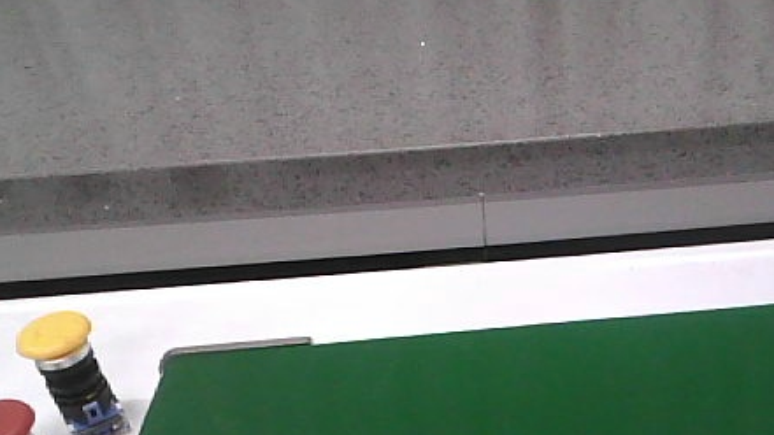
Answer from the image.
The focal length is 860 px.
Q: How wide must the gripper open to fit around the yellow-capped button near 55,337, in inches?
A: 1.4 in.
